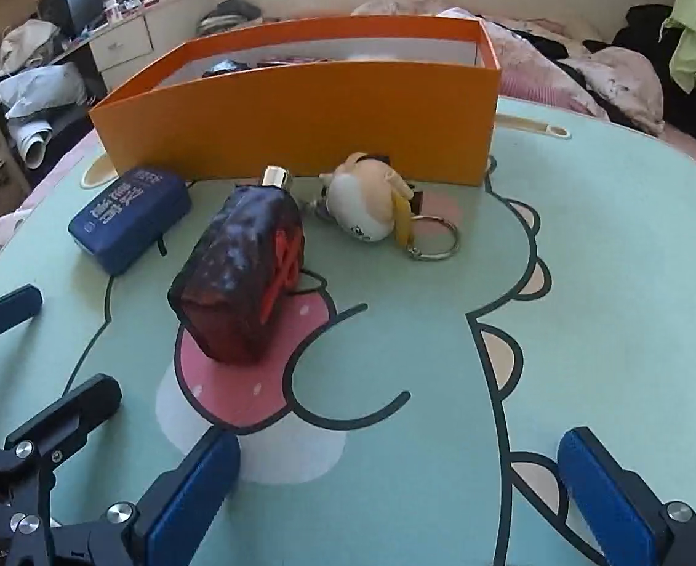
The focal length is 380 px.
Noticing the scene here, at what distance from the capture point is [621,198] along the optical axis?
17.6 centimetres

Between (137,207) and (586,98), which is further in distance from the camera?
(586,98)

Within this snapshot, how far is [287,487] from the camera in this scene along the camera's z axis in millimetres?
102

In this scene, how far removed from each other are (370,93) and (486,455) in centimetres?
15.0

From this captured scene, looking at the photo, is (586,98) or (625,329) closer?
(625,329)

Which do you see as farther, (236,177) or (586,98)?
(586,98)

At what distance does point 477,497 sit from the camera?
0.304 feet

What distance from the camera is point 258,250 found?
117 mm

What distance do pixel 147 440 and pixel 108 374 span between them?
4.0cm

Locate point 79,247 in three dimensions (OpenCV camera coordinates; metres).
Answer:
(-0.173, -0.027, 0.198)

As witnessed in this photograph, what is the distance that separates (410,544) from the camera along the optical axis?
86 mm

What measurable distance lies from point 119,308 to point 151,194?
6.2cm

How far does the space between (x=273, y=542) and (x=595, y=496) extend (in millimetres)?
91

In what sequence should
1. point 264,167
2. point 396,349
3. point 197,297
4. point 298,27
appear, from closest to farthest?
point 197,297 → point 396,349 → point 264,167 → point 298,27

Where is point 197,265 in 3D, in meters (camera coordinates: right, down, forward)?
(-0.047, -0.006, 0.111)

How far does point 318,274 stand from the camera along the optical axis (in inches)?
6.11

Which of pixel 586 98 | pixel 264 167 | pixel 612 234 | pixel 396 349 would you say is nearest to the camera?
pixel 396 349

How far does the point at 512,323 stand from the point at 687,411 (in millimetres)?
83

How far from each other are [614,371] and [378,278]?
9.9 centimetres

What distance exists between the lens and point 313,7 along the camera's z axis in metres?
1.199

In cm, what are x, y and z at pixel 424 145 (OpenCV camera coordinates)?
(3.5, -6.7, 17.1)

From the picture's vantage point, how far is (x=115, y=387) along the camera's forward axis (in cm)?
12.2

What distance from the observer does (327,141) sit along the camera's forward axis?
18.0 cm
